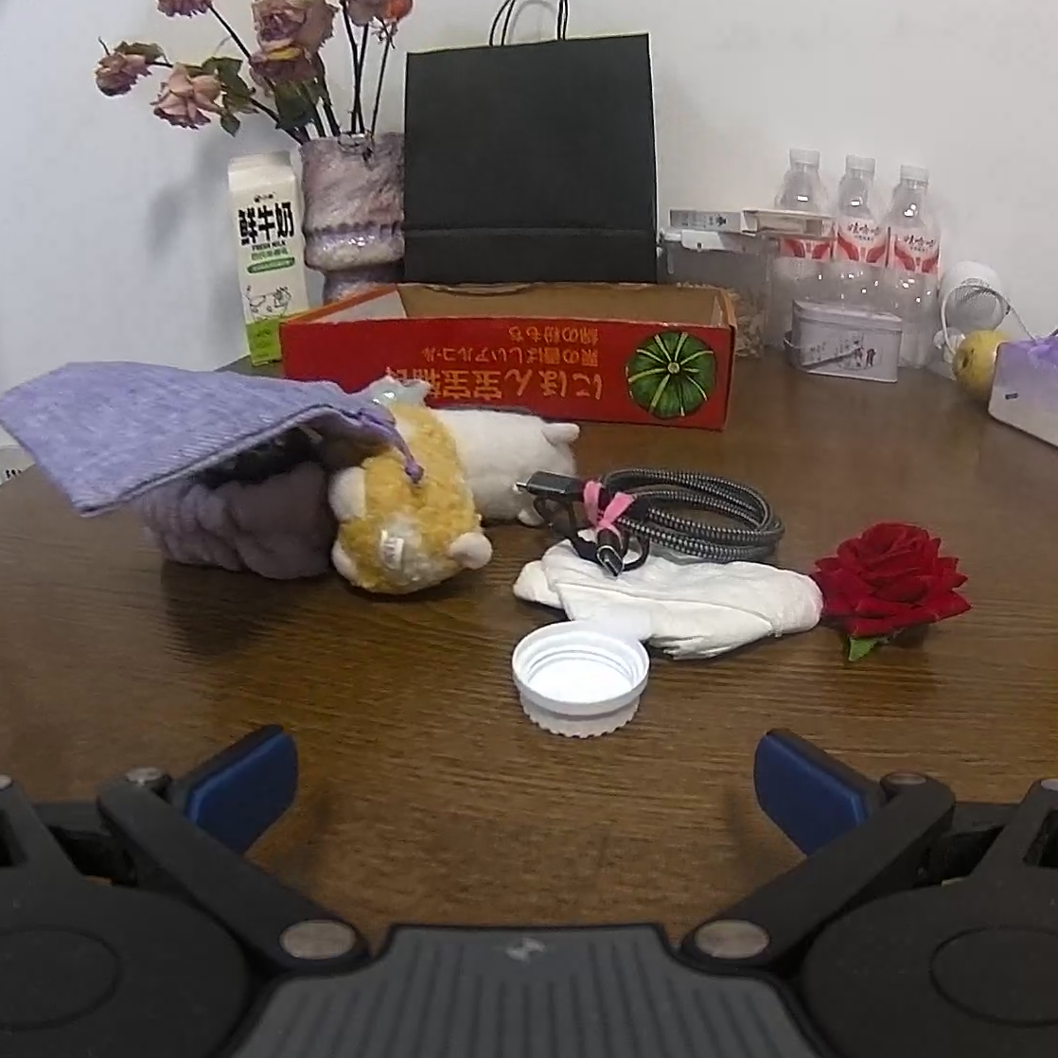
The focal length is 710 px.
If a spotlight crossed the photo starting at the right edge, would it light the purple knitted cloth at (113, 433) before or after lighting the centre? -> after
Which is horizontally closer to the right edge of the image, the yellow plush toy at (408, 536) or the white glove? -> the white glove
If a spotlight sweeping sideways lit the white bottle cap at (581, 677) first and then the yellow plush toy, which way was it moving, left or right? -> left
